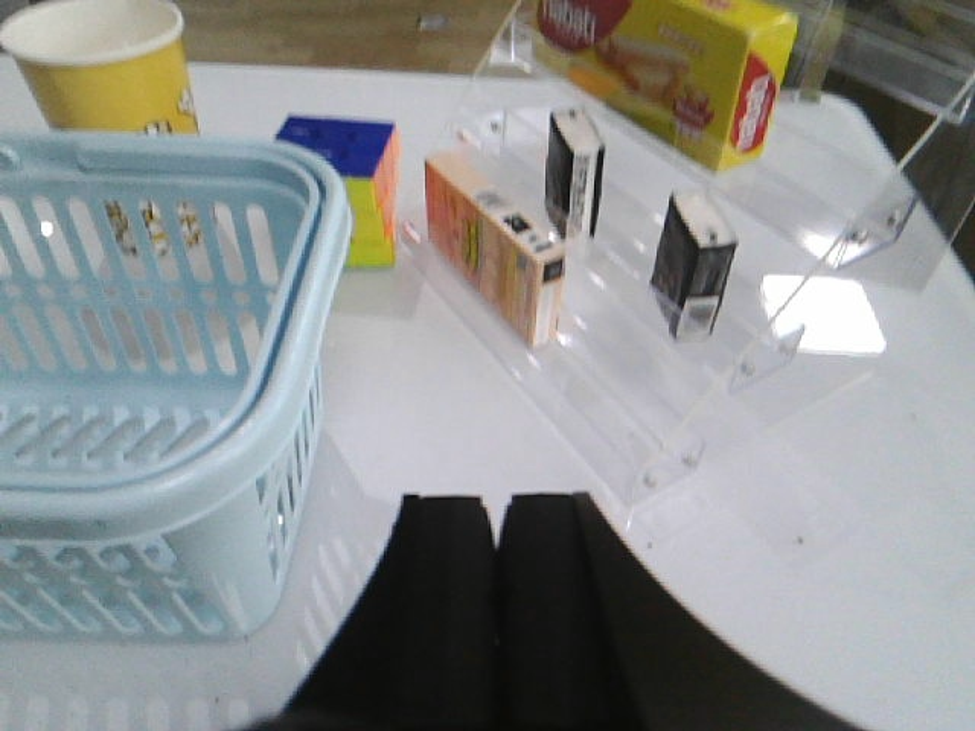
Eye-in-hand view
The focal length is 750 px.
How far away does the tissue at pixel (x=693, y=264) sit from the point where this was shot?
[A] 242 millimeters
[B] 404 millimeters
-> [B]
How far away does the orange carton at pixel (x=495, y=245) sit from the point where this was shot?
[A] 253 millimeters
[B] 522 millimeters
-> [B]
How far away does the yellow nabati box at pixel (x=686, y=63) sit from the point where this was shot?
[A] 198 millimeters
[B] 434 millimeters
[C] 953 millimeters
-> [B]
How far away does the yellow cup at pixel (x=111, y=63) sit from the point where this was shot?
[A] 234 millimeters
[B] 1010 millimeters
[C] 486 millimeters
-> [C]
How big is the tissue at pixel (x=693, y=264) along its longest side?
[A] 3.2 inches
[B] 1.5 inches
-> [A]
